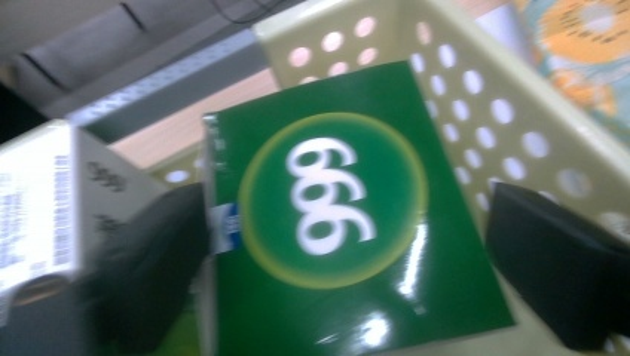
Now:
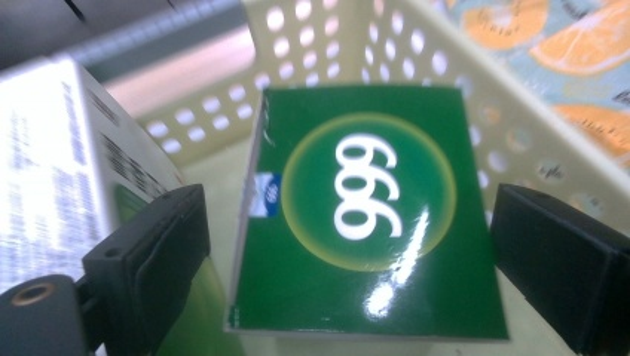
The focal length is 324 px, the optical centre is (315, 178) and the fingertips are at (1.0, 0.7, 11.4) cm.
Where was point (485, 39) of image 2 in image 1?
[569, 48]
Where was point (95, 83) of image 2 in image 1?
[92, 142]
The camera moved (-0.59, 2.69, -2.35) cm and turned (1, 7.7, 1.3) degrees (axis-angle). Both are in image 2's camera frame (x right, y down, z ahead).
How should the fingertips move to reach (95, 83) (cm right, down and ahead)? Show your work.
Same point in image 1: (92, 142)
Lens distortion: small
Corrected for the turn = (92, 142) rotated by (-1, -7.7, -1.3) degrees = (20, 150)
Parallax in x = 20 - 95 = -75 px
Pixels from centre = 20 - 315 = -295 px
Depth = (focal length * move right - pixels from centre * move ahead) / parallax = (324 * (-0.59) - (-295) * (-2.35)) / (-75) = (-191.16 - 693.25) / (-75) = -884.41 / (-75) = 11.8 cm
Right of the camera = (x - centre x) * depth / focal length = (95 - 315) * 11.8 / 324 = -8.0 cm
Down from the camera = (y - centre y) * depth / focal length = (83 - 178) * 11.8 / 324 = -3.5 cm
Offset = (right, down, depth) - fingertips = (-8.0, -3.5, 11.8) - (1.0, 0.7, 11.4) = (-9.0, -4.2, 0.4) cm
If I closed now, would that point be between the fingertips? no
